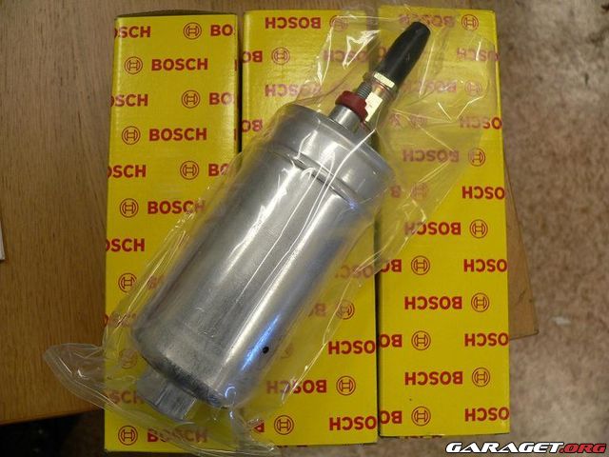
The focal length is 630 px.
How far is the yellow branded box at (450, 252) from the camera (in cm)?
35.9
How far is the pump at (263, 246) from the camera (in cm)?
29.4
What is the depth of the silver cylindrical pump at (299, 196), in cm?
29.4
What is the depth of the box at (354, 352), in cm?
35.6
